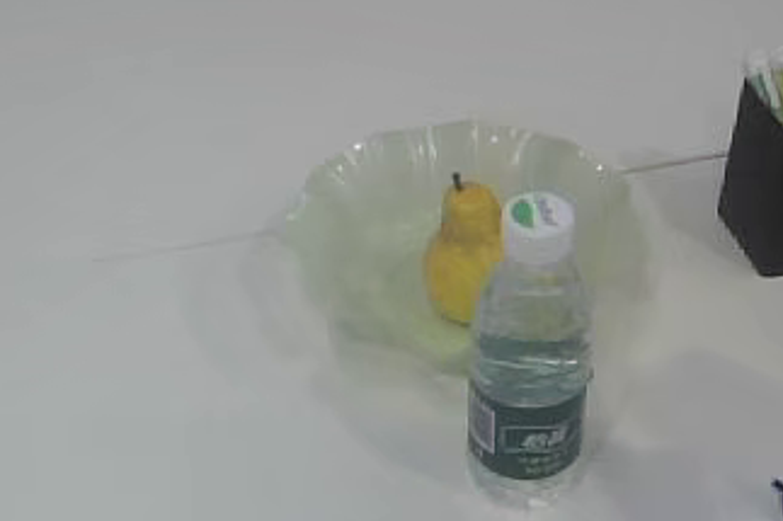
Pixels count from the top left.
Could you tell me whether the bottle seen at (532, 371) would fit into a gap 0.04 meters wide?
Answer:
no
